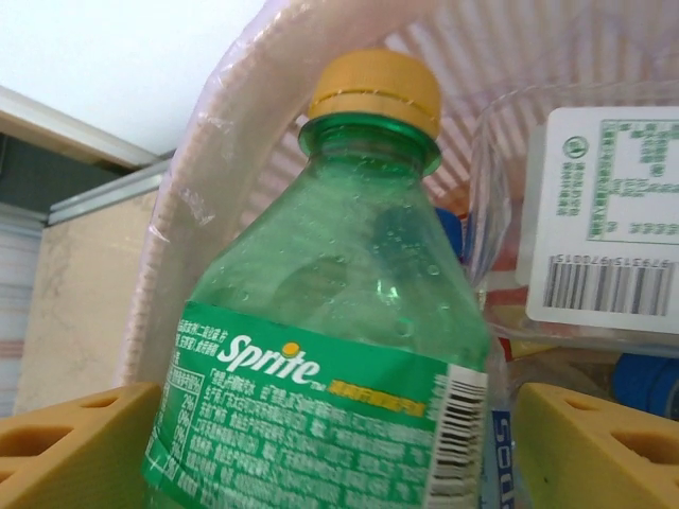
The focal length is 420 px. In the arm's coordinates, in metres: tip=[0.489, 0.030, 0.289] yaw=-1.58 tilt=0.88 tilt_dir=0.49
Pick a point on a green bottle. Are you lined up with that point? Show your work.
Green bottle: pixel (361, 319)
Spot straight below the gripper: (340, 402)
Offset right in the image ≈ 0.019 m
Offset up in the image ≈ 0.015 m
Image right, in the arm's axes = (cos(yaw), sin(yaw)) = (cos(-1.58), sin(-1.58)) = (-0.009, -1.000)
Image up, in the arm's axes = (-sin(yaw), cos(yaw)) = (1.000, -0.009)
Move = offset right * image right + offset up * image up = 0.019 * (-0.009, -1.000) + 0.015 * (1.000, -0.009) = (0.015, -0.019) m
Goal = tip + move = (0.489, 0.030) + (0.015, -0.019) = (0.504, 0.011) m
Length of the move = sqrt(0.015^2 + (-0.019)^2) = 0.024 m
Lined up (within 0.02 m)? 0.024 >= 0.02, so no
